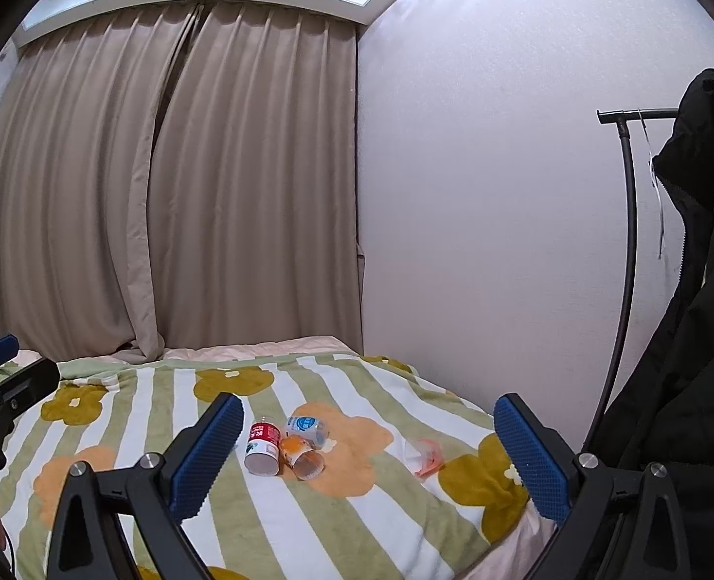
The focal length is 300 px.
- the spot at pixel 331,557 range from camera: 27.2 centimetres.
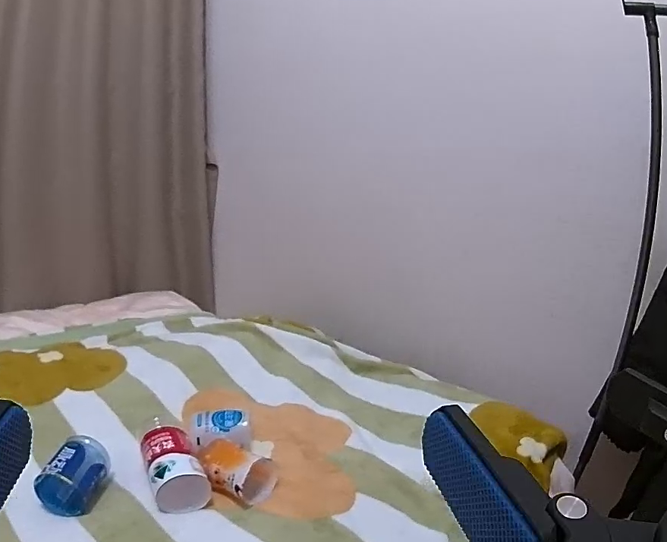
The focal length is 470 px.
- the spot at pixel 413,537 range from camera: 43.9 centimetres.
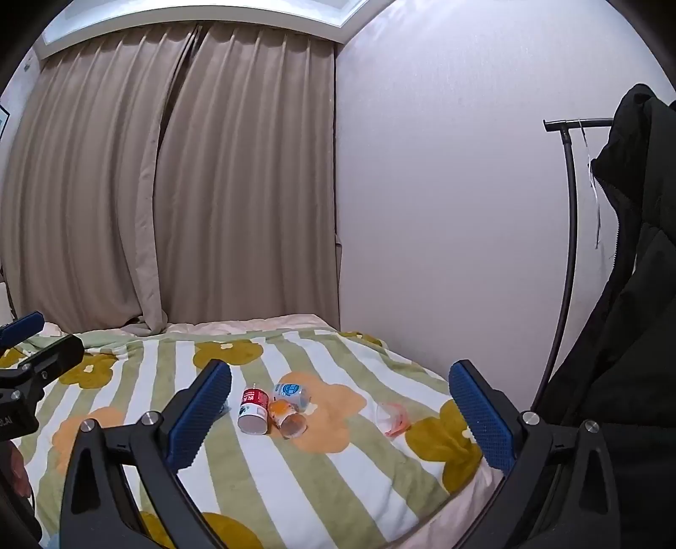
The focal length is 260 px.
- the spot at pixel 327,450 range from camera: 41.3 centimetres.
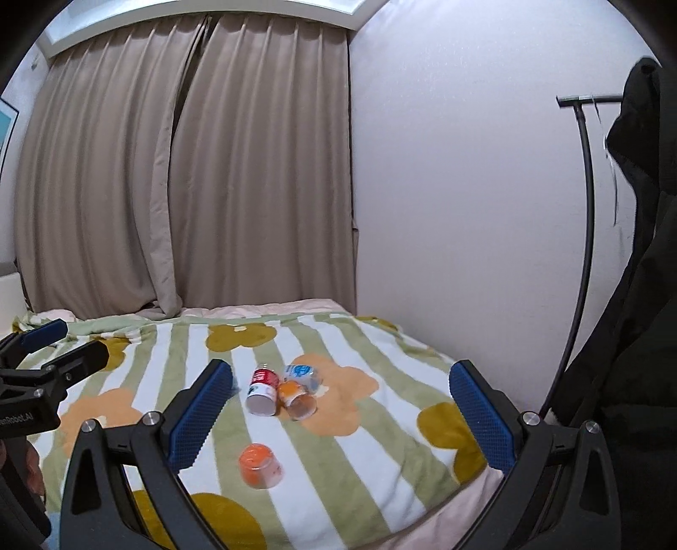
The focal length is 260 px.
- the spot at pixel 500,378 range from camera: 60.5 centimetres.
